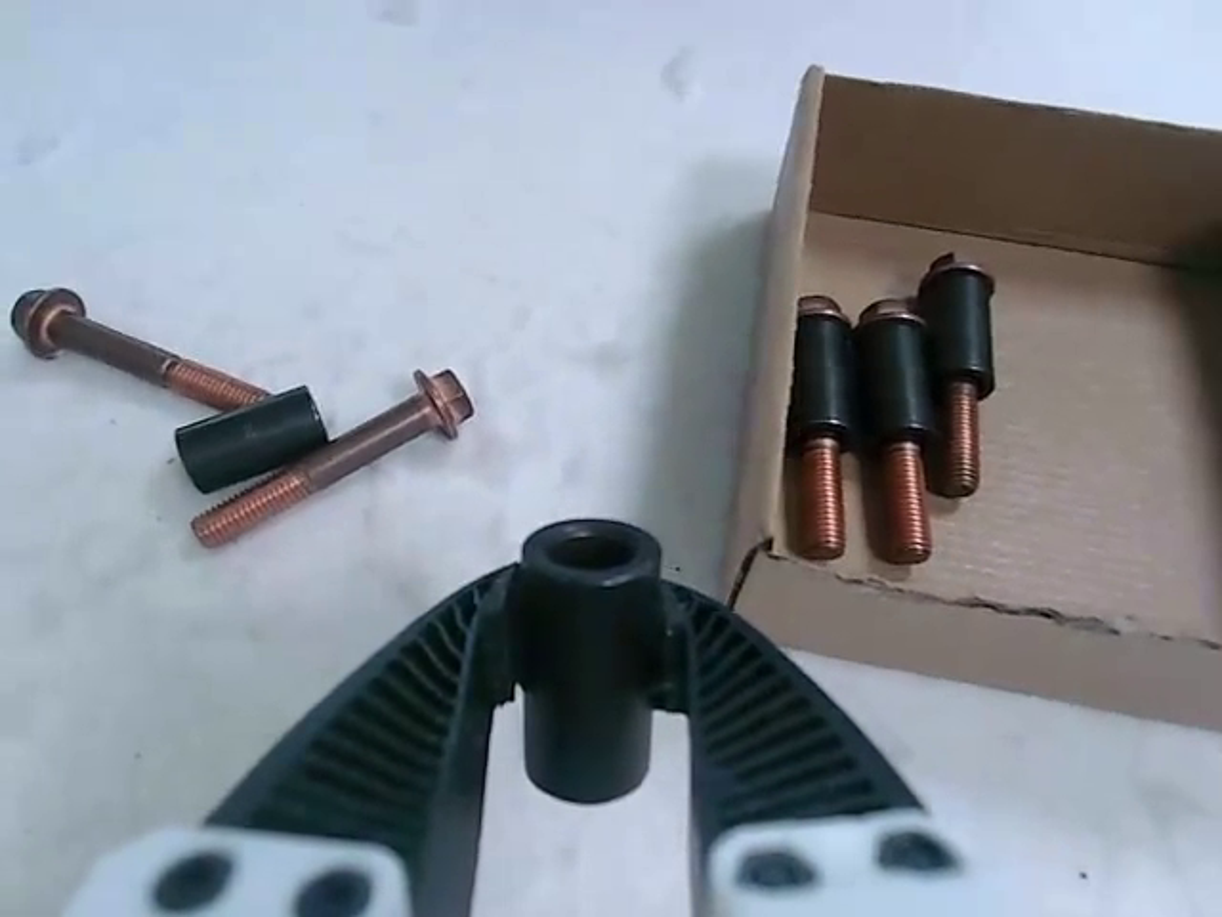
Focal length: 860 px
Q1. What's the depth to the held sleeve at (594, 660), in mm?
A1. 117 millimetres

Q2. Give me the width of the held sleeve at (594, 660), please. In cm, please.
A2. 2.3 centimetres

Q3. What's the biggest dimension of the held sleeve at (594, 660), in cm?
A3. 4.2 centimetres

